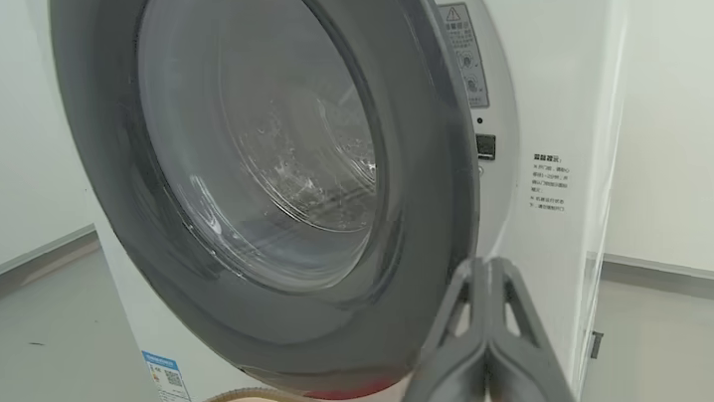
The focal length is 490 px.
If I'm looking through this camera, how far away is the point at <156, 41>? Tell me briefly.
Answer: Its depth is about 20.3 inches.
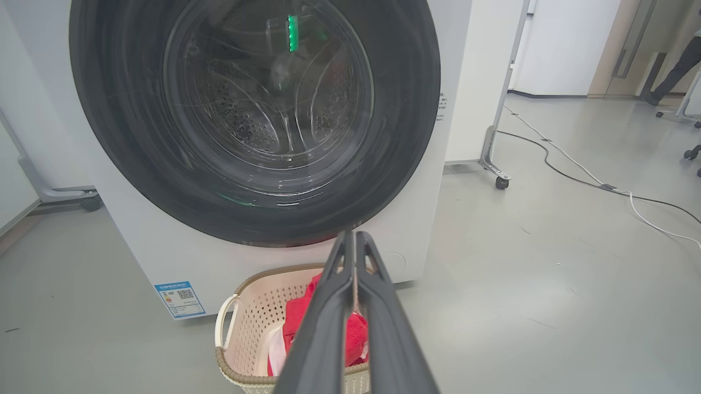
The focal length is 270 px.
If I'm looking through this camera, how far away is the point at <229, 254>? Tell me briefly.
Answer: Its depth is about 18.9 inches.
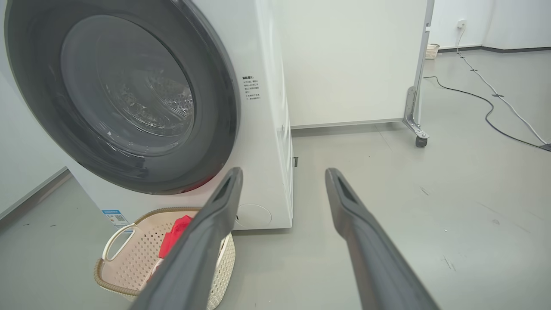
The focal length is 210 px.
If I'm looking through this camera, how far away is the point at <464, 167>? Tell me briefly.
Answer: Its depth is about 28.7 inches.
